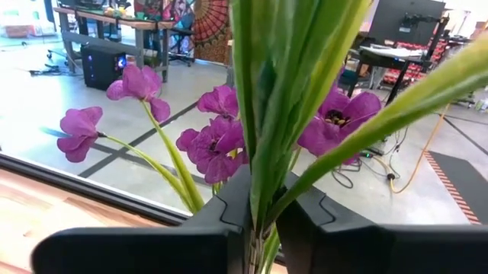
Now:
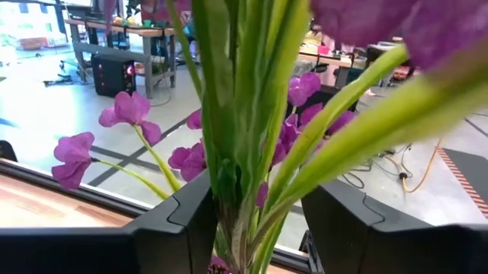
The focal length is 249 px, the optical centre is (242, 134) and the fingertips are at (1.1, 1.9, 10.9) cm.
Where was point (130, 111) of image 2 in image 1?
[139, 85]
